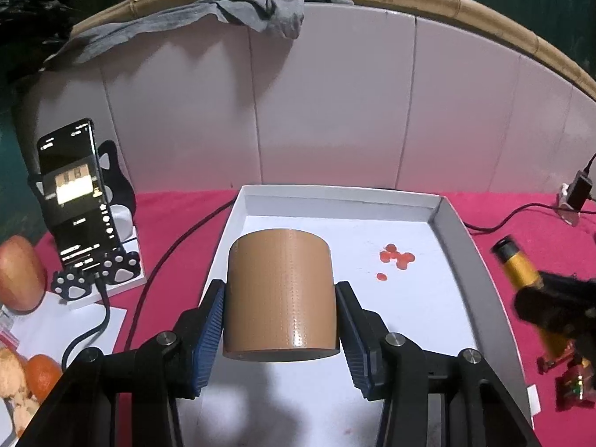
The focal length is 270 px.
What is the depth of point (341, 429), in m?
0.14
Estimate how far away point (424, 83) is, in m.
0.27
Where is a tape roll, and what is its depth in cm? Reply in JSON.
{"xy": [281, 296], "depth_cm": 9.1}
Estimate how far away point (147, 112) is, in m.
0.29
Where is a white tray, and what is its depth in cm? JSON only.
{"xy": [271, 432], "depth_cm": 14.6}
